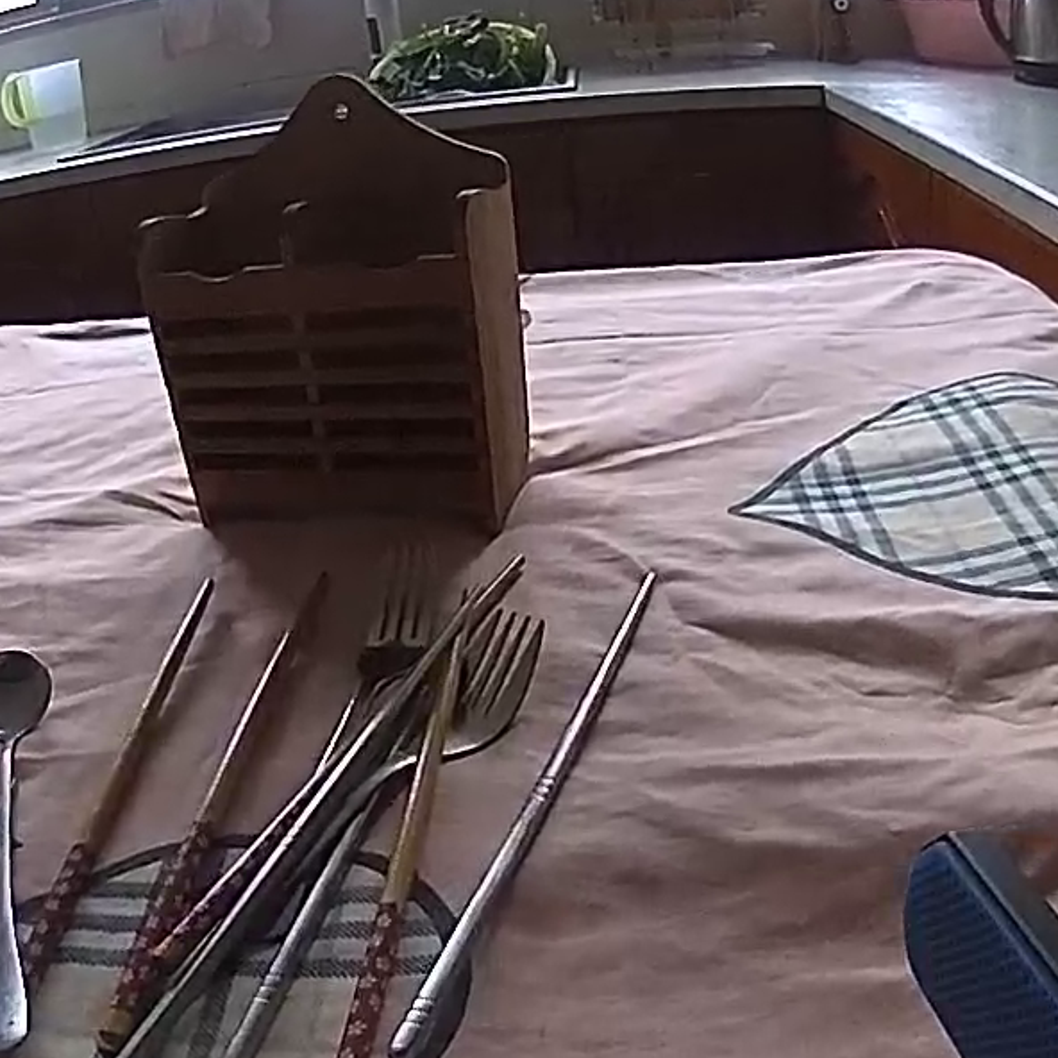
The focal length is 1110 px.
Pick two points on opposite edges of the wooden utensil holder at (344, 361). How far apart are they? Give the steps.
Physical span: about 19.1 cm
Edge pixels: (319, 82), (342, 517)
Span in the image = sqrt((342 - 319)^2 + (517 - 82)^2) = 436 px
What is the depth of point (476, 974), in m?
0.25
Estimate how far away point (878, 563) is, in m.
0.39
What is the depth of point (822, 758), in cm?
28.8
